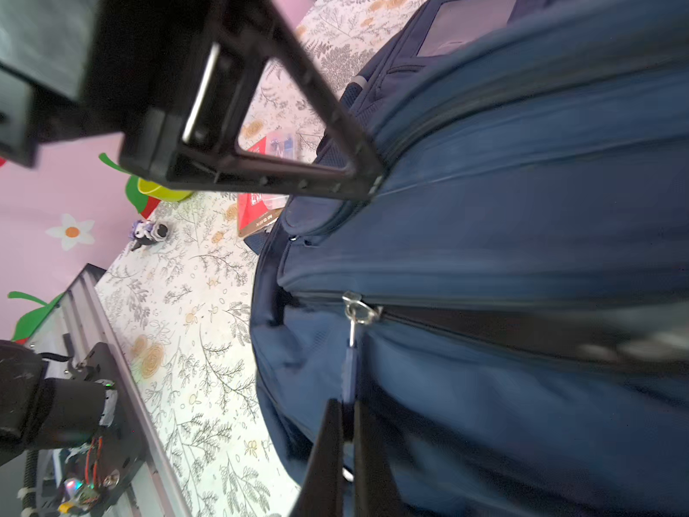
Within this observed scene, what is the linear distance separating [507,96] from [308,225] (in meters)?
0.09

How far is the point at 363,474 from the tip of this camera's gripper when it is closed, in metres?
0.03

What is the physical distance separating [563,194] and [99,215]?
0.69m

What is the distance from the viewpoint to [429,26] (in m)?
0.27

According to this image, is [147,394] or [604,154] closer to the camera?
[604,154]

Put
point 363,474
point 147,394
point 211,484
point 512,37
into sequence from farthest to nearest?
1. point 147,394
2. point 211,484
3. point 512,37
4. point 363,474

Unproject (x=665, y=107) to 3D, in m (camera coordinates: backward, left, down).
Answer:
(-0.070, -0.080, -0.035)

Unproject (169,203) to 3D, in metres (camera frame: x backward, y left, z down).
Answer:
(-0.516, 0.308, -0.092)

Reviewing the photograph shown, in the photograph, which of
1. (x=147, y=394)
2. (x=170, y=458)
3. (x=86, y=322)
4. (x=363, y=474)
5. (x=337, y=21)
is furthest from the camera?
(x=337, y=21)

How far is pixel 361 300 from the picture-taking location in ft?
0.39

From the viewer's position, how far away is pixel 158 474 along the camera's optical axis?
289 mm

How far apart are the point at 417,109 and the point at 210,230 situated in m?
0.38

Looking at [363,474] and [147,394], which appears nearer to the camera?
[363,474]

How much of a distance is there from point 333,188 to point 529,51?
7.6 centimetres

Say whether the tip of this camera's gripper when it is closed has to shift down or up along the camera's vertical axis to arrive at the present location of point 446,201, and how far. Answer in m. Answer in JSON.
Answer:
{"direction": "up", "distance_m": 0.067}

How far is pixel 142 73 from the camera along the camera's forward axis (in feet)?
0.25

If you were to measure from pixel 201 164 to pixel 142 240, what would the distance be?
45.3 centimetres

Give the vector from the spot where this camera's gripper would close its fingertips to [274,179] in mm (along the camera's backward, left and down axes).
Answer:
(-12, 27, -76)

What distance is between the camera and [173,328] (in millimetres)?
370

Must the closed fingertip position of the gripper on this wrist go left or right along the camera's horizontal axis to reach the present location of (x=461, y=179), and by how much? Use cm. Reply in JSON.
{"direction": "right", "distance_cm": 4.0}

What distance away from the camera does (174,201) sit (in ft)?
1.57

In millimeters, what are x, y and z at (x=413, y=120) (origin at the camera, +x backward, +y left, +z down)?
(-113, -27, -51)

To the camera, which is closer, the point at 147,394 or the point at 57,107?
the point at 57,107

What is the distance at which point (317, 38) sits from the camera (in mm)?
527

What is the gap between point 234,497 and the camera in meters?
0.24

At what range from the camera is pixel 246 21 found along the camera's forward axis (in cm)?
8.2

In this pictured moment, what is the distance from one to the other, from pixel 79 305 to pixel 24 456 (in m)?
0.20
